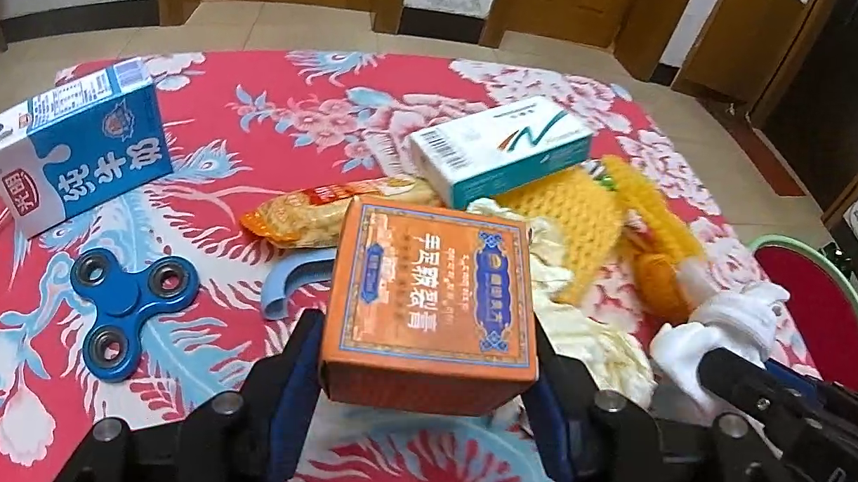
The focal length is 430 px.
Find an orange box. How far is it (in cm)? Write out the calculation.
Position in the image: (430, 319)
Edge pixels: (330, 296), (533, 322)
Apparent size = √((533 - 330)² + (322 - 296)²) = 205 px
Real size ≈ 4.8 cm
Distance from the camera = focal length × real size / apparent size = 430 × 4.8 / 205 = 10.1 cm
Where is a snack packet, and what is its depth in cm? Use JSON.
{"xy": [306, 217], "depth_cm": 19.0}
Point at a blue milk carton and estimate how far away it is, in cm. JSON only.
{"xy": [71, 148], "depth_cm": 16.7}
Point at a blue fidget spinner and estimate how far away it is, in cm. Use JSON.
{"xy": [166, 288], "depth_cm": 17.9}
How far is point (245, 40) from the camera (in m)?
1.408
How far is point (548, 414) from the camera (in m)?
0.079
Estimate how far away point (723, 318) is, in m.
0.147
